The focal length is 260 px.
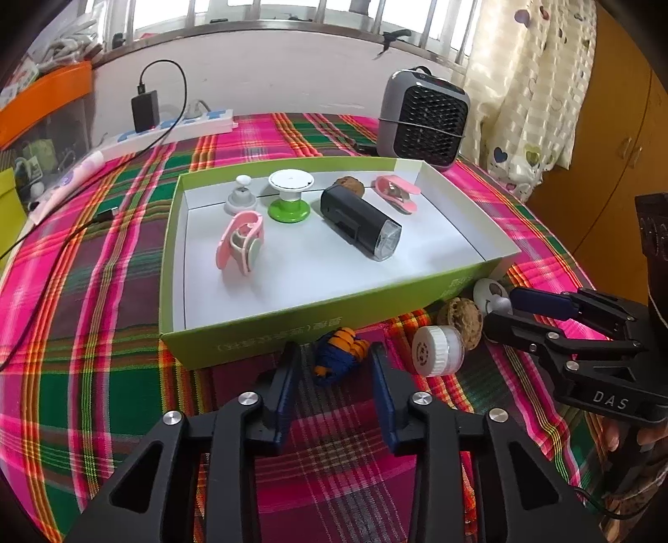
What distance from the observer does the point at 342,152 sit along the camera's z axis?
307 mm

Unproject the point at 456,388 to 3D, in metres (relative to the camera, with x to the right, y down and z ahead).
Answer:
(0.069, 0.059, 0.126)

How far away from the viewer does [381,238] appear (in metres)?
0.162

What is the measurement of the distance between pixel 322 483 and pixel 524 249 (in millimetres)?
299

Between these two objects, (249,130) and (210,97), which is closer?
(249,130)

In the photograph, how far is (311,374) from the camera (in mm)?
122

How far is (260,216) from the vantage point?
0.164m

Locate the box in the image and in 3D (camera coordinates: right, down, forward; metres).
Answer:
(175, 267), at (-0.091, -0.009, 0.127)

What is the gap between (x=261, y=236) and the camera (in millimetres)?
165

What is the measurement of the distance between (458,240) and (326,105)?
48.7 cm

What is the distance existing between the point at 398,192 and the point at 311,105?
435mm

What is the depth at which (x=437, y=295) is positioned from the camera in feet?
0.490

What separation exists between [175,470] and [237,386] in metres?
0.067

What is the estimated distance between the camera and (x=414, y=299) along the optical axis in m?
0.139

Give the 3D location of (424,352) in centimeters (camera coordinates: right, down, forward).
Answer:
(4.6, 3.4, 12.1)

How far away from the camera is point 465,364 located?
0.450 ft

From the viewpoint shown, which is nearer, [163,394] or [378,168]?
[163,394]

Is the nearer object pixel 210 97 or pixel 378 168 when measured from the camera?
pixel 378 168
